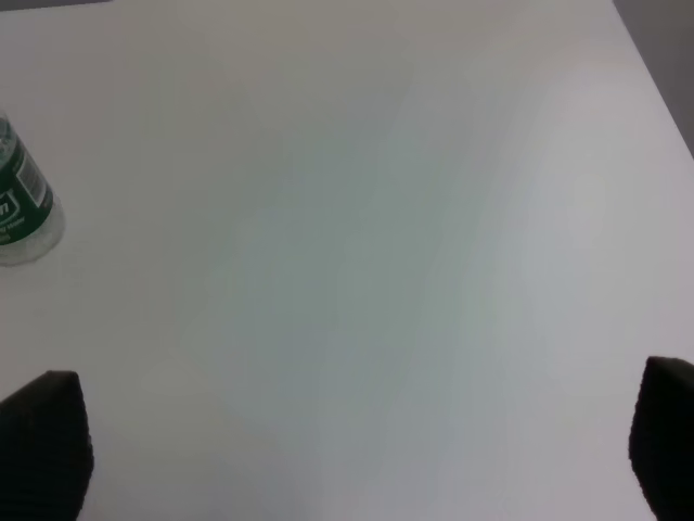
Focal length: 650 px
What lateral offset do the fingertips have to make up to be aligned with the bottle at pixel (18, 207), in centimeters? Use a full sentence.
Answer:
The horizontal offset in the image from the tool tip to the bottle at pixel (18, 207) is 19.5cm to the left.
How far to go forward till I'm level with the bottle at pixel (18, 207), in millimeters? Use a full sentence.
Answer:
Along the gripper's pointing direction, the bottle at pixel (18, 207) lies ahead of the fingertips by 273mm.
